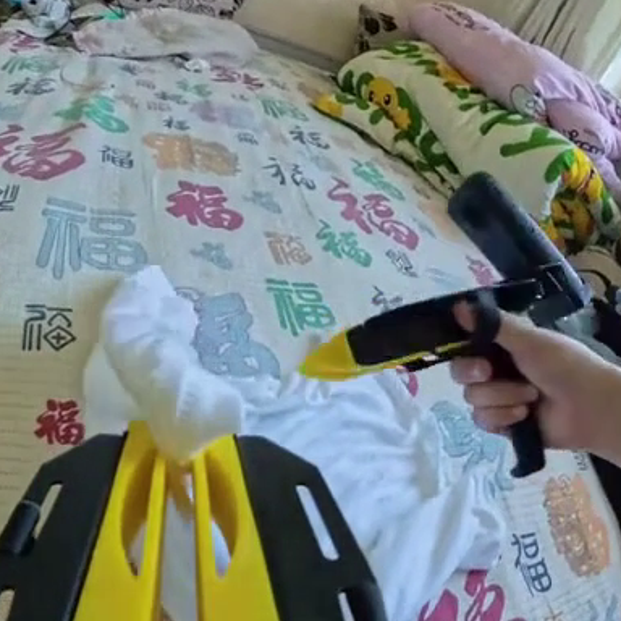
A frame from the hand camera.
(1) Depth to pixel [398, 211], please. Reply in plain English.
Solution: Roughly 3.8ft.
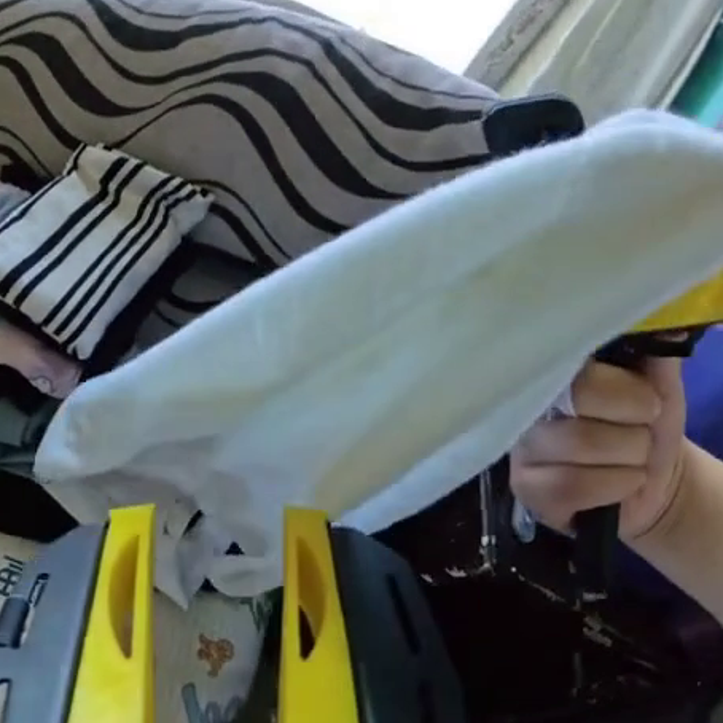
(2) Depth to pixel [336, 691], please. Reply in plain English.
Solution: Roughly 0.2ft.
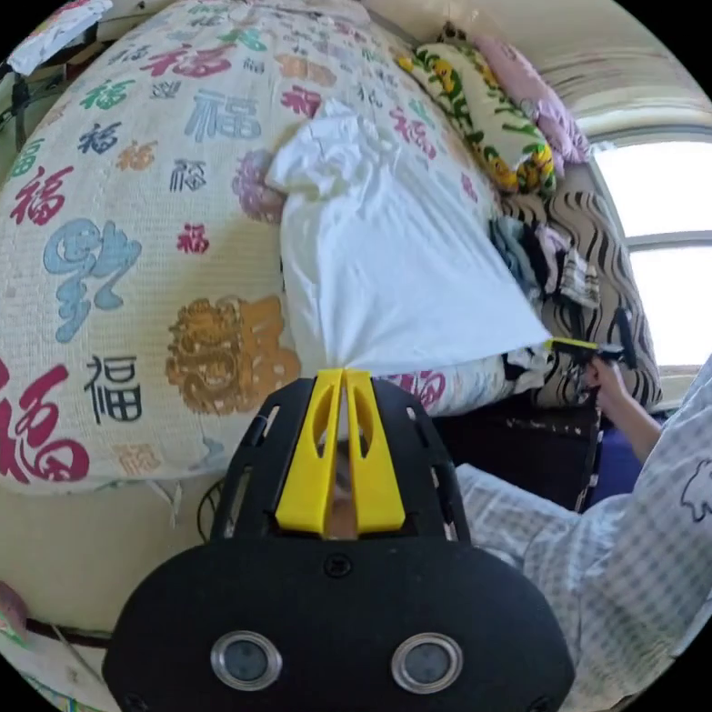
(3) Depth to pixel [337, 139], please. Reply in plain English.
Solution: Roughly 1.6ft.
